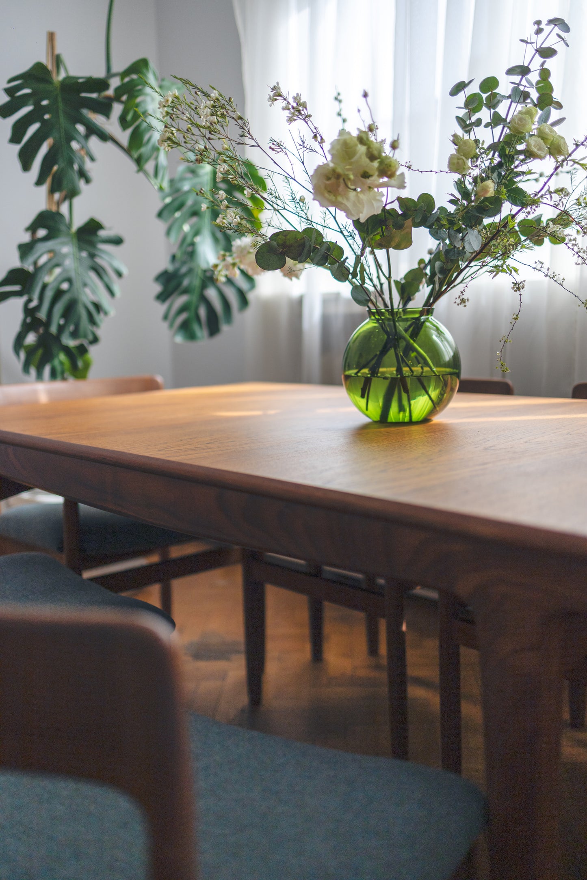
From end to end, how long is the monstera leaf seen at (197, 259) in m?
Measured along its longest side, the monstera leaf seen at (197, 259) is about 0.49 m.
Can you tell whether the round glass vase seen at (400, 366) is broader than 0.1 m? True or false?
true
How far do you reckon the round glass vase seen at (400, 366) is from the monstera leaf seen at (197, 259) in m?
The round glass vase seen at (400, 366) and the monstera leaf seen at (197, 259) are 1.54 m apart.
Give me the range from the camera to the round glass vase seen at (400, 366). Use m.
The range from the camera to the round glass vase seen at (400, 366) is 1.40 m.
